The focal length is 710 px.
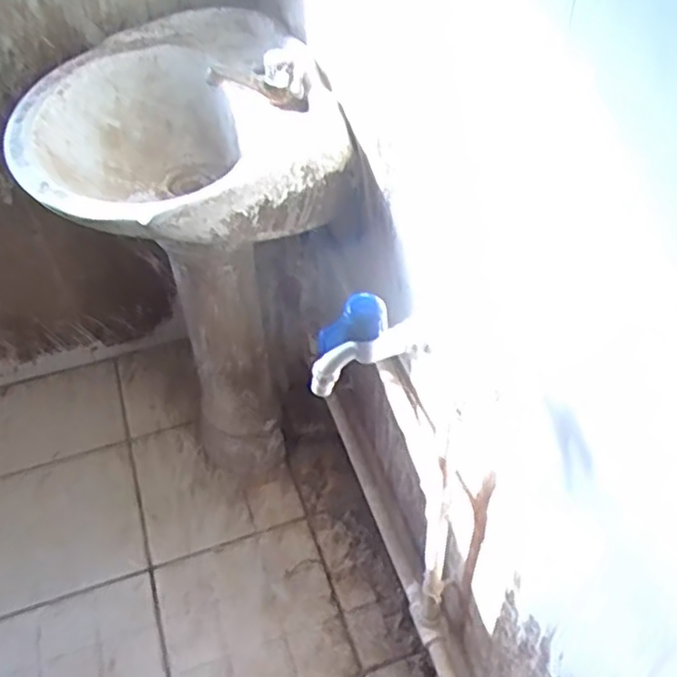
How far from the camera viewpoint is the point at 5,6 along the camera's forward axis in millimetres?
1131

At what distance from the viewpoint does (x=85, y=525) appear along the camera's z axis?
4.664 feet

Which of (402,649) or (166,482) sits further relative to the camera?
(166,482)

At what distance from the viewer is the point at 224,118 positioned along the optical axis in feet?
3.534

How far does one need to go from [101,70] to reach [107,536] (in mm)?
869

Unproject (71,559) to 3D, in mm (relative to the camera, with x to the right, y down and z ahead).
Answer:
(-512, 423, 1358)

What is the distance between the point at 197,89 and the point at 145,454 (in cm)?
77.9

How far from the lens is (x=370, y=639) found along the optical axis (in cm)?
124.0

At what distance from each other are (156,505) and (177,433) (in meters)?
0.175

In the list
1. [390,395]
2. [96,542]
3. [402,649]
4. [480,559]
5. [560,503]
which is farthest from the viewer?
[96,542]

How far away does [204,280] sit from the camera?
110.9 cm

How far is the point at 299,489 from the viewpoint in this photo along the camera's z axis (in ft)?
4.774

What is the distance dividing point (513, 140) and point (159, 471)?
1.039 m

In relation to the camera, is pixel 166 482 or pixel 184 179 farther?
pixel 166 482

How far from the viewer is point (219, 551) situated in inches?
53.30

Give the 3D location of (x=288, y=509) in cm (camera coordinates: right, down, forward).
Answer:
(-10.0, 34.4, 143.0)

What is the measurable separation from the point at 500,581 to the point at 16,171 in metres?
0.740

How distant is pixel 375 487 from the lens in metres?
1.185

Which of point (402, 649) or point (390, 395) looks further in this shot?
point (402, 649)

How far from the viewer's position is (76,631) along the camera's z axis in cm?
126.2

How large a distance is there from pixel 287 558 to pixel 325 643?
0.559 feet

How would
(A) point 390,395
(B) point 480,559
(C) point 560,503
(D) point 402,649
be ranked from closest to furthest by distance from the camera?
(C) point 560,503 → (B) point 480,559 → (A) point 390,395 → (D) point 402,649

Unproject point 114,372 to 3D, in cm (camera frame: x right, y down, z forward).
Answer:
(-53.6, 8.1, 168.7)
